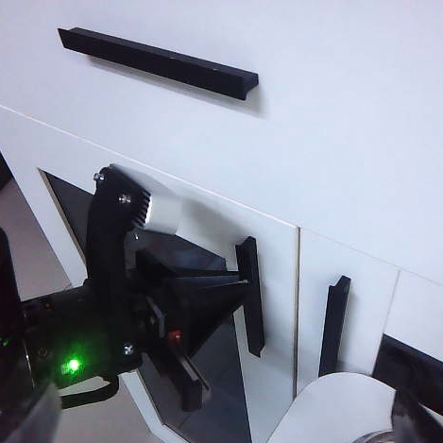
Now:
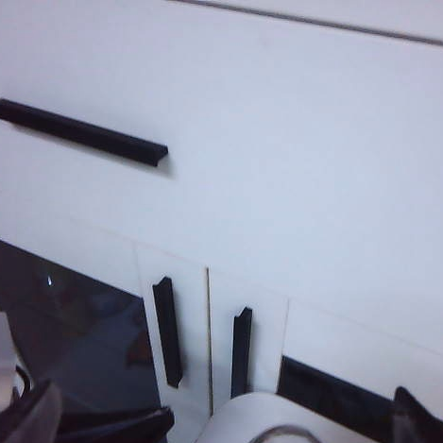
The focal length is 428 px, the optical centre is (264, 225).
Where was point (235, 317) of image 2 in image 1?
[330, 287]
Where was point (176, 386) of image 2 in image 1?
[257, 355]
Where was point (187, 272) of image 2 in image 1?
[274, 232]
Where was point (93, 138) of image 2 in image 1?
[171, 66]
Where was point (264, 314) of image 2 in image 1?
[365, 286]
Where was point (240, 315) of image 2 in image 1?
[336, 285]
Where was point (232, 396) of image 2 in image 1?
[321, 372]
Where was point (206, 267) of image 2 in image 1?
[297, 227]
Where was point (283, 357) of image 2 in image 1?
[384, 336]
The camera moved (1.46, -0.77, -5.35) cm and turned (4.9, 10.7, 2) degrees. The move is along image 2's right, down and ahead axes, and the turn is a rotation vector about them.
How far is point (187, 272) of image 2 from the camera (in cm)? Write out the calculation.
In image 1: (274, 232)
Lens distortion: small
Without the rotation = (274, 232) rotated by (-4.9, -10.7, -2) degrees = (194, 270)
Disparity in x = 194 - 187 = 7 px, too small to triangulate
Depth by eye ≈ 34.6 cm
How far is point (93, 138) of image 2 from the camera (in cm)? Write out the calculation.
In image 1: (171, 66)
Lens distortion: small
Without the rotation = (171, 66) rotated by (-4.9, -10.7, -2) degrees = (81, 103)
Disparity in y = 103 - 138 = -35 px
Pixels from centre = 103 - 225 = -122 px
Depth = (focal length × move down - pixels from centre × move ahead) / disparity = (428 × (-0.77) - (-122) × (-5.35)) / (-35) = (-329.56 - 652.7) / (-35) = -982.26 / (-35) = 28.1 cm
